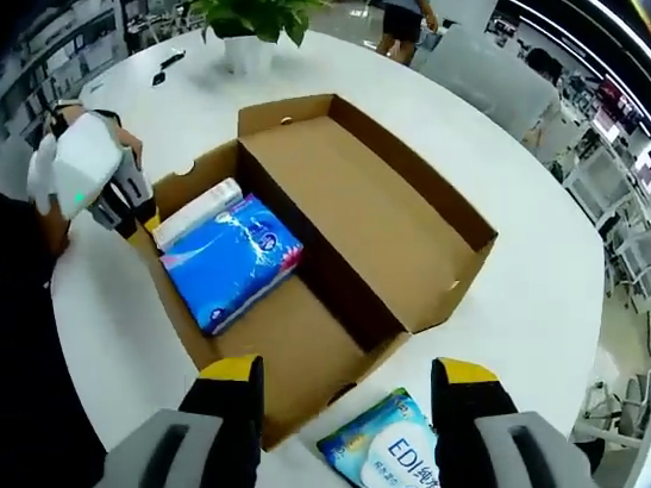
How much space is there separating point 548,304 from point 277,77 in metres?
0.813

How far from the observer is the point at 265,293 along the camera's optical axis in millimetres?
280

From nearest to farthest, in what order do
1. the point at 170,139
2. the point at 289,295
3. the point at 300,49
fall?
the point at 289,295 → the point at 170,139 → the point at 300,49

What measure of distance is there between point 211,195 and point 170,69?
82.1 cm

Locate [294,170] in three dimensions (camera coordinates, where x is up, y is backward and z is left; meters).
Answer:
(0.080, -0.267, 0.034)

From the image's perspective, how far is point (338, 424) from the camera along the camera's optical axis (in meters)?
0.221

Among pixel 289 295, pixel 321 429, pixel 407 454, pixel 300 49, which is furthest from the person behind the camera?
pixel 300 49

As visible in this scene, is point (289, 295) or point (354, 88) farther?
point (354, 88)

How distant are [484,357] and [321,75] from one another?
745 millimetres

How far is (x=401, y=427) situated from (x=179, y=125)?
63.4 cm

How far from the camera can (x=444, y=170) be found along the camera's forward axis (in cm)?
43.3

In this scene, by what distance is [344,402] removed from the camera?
0.234 meters

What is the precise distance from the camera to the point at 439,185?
0.269 metres

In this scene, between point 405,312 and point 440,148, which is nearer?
point 405,312

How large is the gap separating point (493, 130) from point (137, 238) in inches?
34.10

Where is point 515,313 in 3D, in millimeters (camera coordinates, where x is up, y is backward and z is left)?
(-109, -300, -298)

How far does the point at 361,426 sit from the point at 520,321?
29.8 cm

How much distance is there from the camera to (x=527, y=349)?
0.270 meters

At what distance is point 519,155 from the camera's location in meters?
0.536

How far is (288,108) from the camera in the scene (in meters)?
0.300

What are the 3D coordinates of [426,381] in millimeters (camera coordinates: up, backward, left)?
(-165, -250, -119)

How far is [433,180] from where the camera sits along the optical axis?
0.273 meters

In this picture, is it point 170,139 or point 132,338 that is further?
point 170,139
